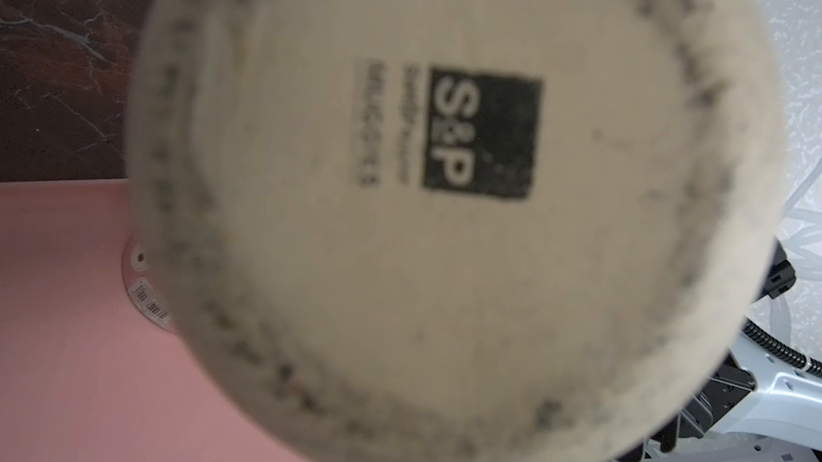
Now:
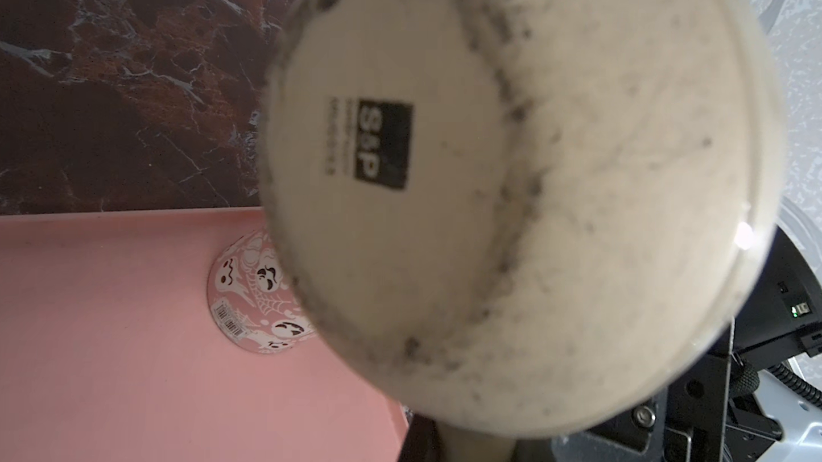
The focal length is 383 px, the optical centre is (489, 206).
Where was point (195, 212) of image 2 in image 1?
[100, 183]
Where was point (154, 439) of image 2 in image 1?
[63, 436]
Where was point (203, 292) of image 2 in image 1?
[117, 272]
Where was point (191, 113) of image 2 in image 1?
[90, 70]
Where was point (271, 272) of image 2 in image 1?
hidden
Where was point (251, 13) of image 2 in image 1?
out of view
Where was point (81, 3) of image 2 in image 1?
out of view
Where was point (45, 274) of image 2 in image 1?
out of view
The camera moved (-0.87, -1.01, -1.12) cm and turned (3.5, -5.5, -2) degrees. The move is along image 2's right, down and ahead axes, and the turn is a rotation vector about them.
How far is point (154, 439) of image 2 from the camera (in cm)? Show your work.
Same point in image 1: (63, 436)
Lens distortion: small, but non-square pixels can throw off triangulation
Estimated depth ≈ 20.9 cm
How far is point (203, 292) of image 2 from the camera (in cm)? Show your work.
Same point in image 1: (117, 272)
Lens distortion: small
With the camera's turn undone = (117, 272) rotated by (-3.5, 5.5, 2) degrees = (177, 278)
Disparity in x = 177 - 203 = -26 px
Pixels from centre = 177 - 489 = -312 px
Depth = (focal length × move right - pixels from centre × move ahead) / disparity = (383 × (-0.87) - (-312) × (-1.12)) / (-26) = (-333.21 - 349.44) / (-26) = -682.65 / (-26) = 26.3 cm
